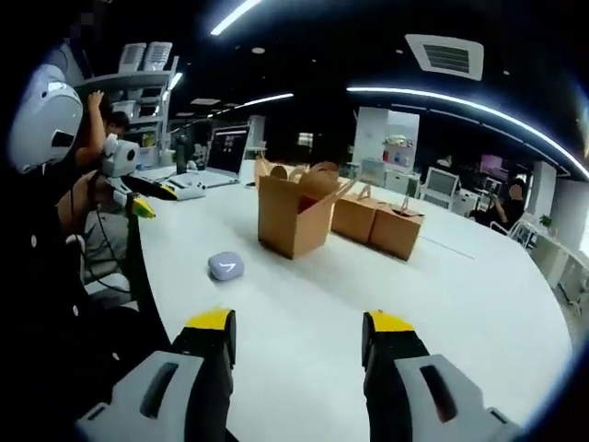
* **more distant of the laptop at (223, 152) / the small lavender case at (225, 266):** laptop
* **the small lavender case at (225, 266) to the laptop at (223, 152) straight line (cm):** 80
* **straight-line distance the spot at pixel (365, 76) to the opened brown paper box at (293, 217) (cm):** 397
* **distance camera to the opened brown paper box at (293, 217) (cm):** 29
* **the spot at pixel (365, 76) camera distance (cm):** 281
